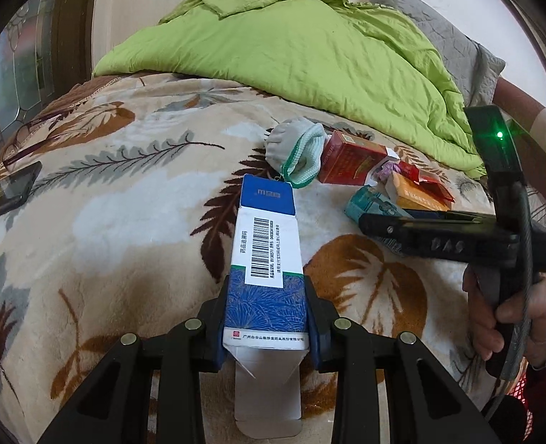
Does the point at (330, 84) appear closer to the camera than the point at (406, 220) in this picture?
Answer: no
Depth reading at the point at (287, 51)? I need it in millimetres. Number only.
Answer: 372
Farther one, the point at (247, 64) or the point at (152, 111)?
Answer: point at (247, 64)
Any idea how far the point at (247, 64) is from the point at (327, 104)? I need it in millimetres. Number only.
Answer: 185
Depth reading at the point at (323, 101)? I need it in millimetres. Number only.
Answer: 396
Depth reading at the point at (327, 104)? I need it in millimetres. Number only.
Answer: 399
